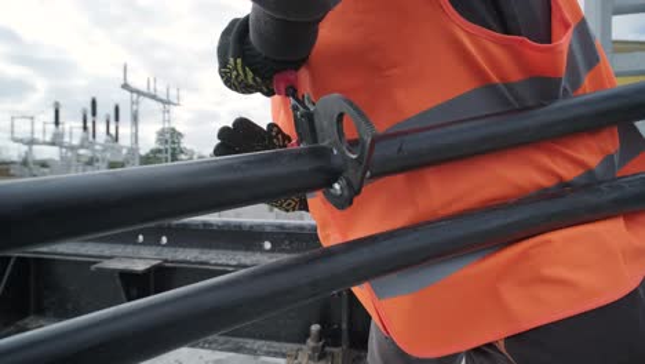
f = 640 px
1. Please report the distance between the lens and point [370, 29].
909 millimetres
2. how far away is the black work glove at [252, 144] from point [24, 262]
695 millimetres
3. What distance is the black work glove at [252, 144] from the camera at?
940 millimetres
4. What's the spatial distance between point [352, 14] and point [407, 258]?
356 millimetres
5. Is point [24, 262] at a shallower depth than point [407, 258]? Answer yes or no.
no
